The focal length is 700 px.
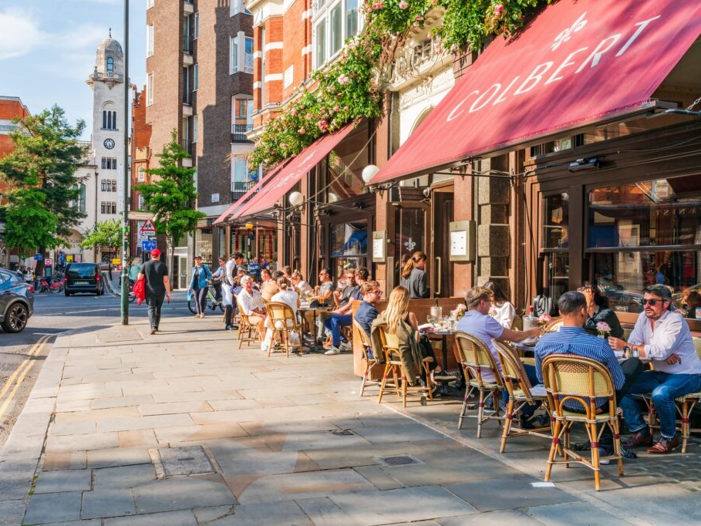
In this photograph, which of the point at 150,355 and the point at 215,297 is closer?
the point at 150,355

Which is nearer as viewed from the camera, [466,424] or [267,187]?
[466,424]

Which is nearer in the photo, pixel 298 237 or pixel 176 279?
pixel 298 237

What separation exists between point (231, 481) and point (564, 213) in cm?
577

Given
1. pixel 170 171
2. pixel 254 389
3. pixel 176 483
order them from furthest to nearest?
pixel 170 171, pixel 254 389, pixel 176 483

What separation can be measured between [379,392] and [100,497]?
4.06 metres

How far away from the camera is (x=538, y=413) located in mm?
7499

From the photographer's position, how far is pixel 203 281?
19.4 m

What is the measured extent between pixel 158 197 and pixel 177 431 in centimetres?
2759

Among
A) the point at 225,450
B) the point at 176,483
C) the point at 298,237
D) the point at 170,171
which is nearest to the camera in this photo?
the point at 176,483

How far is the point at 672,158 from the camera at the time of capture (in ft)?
23.5

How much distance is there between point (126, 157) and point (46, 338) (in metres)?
5.37

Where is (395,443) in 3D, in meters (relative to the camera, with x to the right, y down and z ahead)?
(0.39, 1.56, 6.02)

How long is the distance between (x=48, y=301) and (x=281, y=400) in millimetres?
24155

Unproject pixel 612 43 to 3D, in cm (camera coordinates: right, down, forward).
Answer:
(227, -190, 608)

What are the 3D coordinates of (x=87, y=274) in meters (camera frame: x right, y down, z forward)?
(-12.94, 0.59, 33.95)

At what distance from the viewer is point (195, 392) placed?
834 cm

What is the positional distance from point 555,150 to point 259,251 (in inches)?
813

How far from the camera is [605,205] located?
8.22 m

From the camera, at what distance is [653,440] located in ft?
20.6

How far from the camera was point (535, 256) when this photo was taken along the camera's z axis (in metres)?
9.58

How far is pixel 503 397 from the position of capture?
7082 mm

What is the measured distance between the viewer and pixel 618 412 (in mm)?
5236
